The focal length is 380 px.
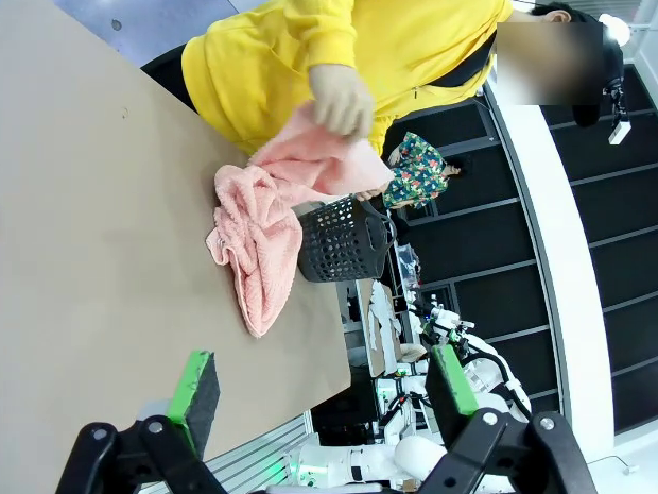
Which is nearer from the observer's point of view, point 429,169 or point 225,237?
point 225,237

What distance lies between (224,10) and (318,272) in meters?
2.958

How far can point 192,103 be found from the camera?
73.7 cm

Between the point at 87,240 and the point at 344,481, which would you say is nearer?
the point at 87,240

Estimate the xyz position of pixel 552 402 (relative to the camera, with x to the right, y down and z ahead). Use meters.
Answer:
(2.518, 1.734, 3.584)

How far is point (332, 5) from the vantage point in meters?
0.542

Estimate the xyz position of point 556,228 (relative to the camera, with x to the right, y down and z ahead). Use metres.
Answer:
(2.380, -0.193, 3.548)

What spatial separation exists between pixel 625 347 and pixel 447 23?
160.44 inches

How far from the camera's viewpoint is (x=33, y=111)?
1.035 feet

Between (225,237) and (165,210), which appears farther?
(225,237)

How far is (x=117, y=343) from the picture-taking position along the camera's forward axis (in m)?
0.389

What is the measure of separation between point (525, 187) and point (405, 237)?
1.532 meters

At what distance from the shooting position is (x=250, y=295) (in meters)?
0.680

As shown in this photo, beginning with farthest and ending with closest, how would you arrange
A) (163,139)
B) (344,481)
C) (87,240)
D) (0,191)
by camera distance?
(344,481), (163,139), (87,240), (0,191)

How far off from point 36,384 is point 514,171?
4373mm

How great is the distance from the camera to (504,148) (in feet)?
13.350

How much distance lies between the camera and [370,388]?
1.939 m

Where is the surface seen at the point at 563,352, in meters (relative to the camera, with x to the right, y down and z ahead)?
(2.444, 1.088, 3.406)

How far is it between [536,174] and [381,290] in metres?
2.430

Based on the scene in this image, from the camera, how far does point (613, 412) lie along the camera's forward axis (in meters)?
3.048

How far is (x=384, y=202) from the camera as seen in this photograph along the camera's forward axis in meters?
3.247

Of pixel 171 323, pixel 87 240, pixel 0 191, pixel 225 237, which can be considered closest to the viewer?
pixel 0 191

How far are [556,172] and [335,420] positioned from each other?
3408 millimetres
